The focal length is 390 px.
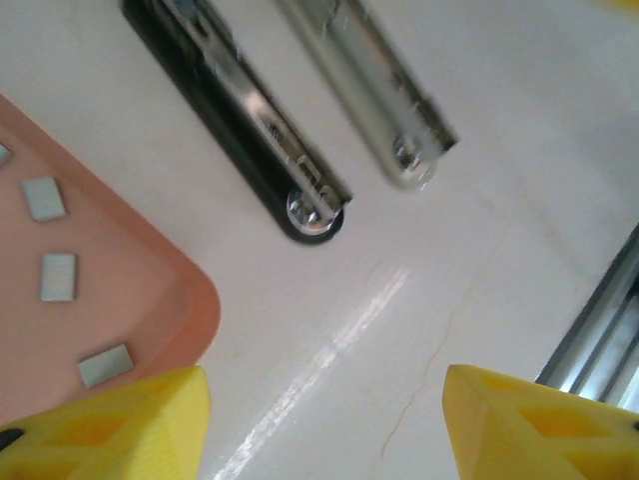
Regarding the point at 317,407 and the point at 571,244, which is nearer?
the point at 317,407

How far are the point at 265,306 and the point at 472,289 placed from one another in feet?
0.457

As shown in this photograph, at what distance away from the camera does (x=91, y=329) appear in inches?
6.76

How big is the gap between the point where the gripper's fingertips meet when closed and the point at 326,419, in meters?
0.136

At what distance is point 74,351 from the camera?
0.169 meters

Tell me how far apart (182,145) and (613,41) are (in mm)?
366

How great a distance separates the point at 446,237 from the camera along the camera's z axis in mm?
251

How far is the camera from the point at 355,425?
0.220 metres

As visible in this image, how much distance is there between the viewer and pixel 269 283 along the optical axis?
205 millimetres

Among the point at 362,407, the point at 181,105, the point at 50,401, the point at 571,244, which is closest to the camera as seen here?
the point at 50,401

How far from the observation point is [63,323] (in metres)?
0.168

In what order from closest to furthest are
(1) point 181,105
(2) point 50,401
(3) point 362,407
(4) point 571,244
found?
1. (2) point 50,401
2. (1) point 181,105
3. (3) point 362,407
4. (4) point 571,244

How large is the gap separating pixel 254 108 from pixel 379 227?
0.100 metres

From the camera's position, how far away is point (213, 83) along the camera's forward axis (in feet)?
0.598

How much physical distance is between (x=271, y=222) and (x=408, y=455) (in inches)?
6.30

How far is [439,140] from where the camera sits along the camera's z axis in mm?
210

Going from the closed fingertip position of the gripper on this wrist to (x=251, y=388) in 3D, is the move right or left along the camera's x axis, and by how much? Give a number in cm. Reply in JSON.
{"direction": "left", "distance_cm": 3.7}

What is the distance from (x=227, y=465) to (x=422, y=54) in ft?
0.866

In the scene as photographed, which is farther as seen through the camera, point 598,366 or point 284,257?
point 598,366

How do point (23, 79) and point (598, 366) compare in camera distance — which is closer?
point (23, 79)

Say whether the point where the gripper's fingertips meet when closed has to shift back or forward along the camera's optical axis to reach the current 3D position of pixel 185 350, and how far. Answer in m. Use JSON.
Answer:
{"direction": "forward", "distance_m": 0.073}

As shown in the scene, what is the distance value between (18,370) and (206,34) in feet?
0.537

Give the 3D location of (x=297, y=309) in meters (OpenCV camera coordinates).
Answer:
(-0.012, 0.037, 0.210)

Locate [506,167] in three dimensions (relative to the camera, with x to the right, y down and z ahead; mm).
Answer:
(131, -51, 275)

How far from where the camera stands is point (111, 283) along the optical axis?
175mm

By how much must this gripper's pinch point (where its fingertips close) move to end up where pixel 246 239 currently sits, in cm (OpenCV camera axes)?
(-4.0, -3.5, 10.9)

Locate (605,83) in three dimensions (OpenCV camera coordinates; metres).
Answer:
(0.238, -0.130, 0.323)
